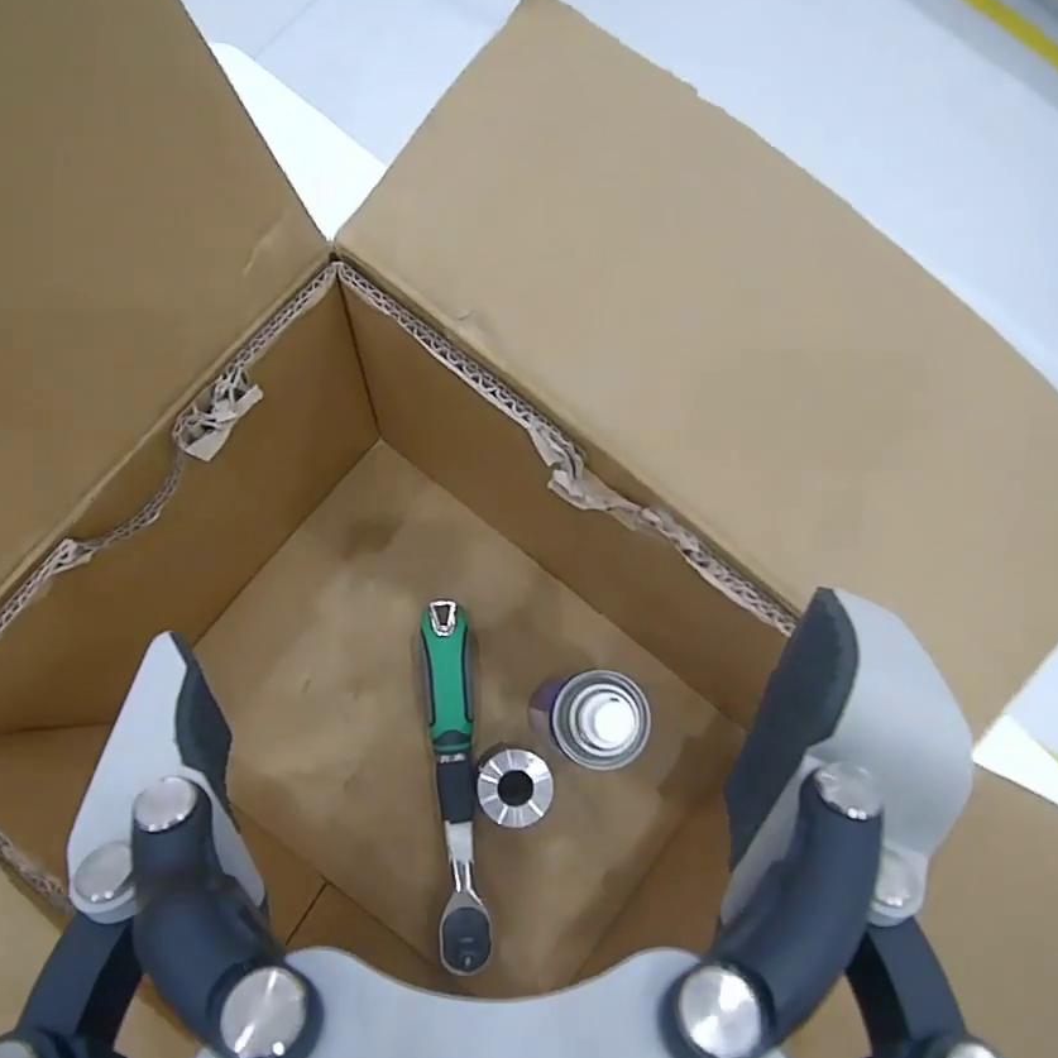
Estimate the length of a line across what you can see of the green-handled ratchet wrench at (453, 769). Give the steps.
Actual size ≈ 19.3 cm
Edges: (443, 599), (467, 975)
Size in the image = sqrt((467 - 443)^2 + (975 - 599)^2) = 377 px
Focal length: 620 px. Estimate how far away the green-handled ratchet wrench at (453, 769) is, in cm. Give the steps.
Depth = focal length * actual size / size in the image = 620 * 19.3 / 377 = 31.7 cm
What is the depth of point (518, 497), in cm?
29.7
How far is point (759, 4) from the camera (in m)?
1.28
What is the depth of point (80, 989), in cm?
7.3
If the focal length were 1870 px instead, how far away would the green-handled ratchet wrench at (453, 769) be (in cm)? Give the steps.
Depth = focal length * actual size / size in the image = 1870 * 19.3 / 377 = 95.7 cm
